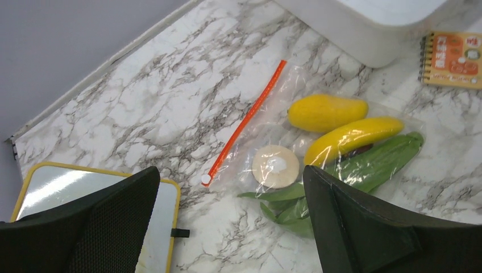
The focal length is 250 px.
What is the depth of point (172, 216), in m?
0.407
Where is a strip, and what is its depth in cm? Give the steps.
Pixel: (206, 179)
Edge pixels: (203, 185), (284, 60)
Size in the image = √((284 - 203)² + (185 - 60)²) = 149 px
Actual size ≈ 28.5 cm
Distance = focal length × actual size / size in the image = 250 × 28.5 / 149 = 47.8 cm
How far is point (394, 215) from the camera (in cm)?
7.4
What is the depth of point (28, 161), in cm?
57.1
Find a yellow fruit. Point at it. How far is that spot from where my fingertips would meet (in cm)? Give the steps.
Where the fingertips would meet: at (231, 170), depth ≈ 14.9 cm
Yellow fruit: at (320, 113), depth ≈ 38.2 cm
Ahead = object depth - fingertip depth = 38.2 - 14.9 = 23.3 cm
Right of the fingertips ≈ 12.7 cm
Down from the fingertips ≈ -5.9 cm
Distance = √(ahead² + right² + down²) = √(23.3² + 12.7² + (-5.9)²) = 27.2 cm
